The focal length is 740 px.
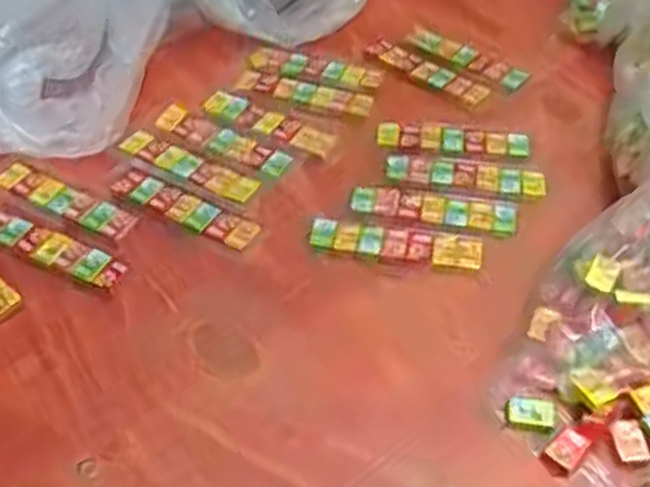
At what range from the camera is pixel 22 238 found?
1.684 feet

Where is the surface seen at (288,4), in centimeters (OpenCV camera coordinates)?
(-3.3, -21.9, 67.7)

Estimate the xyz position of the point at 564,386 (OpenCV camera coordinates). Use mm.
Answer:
(140, 84, 438)

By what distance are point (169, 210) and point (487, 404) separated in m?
0.26

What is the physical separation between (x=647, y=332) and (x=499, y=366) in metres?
0.09

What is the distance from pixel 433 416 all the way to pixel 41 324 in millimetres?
256

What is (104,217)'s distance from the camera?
52.6 cm

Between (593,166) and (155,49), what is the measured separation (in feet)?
1.18

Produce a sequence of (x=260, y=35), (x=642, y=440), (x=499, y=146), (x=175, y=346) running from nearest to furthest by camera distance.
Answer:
(x=642, y=440), (x=175, y=346), (x=499, y=146), (x=260, y=35)

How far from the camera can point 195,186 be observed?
0.56m

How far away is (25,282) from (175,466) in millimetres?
175

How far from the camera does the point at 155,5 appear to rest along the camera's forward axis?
0.60 metres

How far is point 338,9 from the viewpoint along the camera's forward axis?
669mm

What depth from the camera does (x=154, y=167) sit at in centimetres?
56.5

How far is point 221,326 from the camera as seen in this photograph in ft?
1.57

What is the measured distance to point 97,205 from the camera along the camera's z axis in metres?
0.53

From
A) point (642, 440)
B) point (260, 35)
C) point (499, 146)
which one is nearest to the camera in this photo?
point (642, 440)

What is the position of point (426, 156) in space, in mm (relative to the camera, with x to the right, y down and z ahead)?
(79, -68, 581)

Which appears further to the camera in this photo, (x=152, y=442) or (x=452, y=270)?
(x=452, y=270)

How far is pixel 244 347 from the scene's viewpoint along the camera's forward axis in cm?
47.3

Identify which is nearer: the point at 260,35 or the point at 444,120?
the point at 444,120

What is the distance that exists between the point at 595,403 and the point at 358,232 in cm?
18.8

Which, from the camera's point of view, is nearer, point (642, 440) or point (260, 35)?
point (642, 440)
